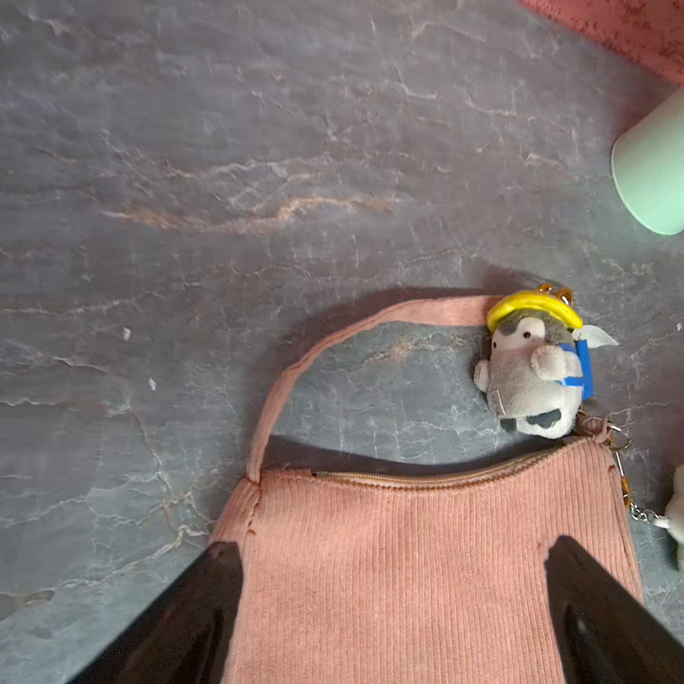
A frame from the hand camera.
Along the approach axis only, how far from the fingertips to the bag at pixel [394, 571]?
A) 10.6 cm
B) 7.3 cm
B)
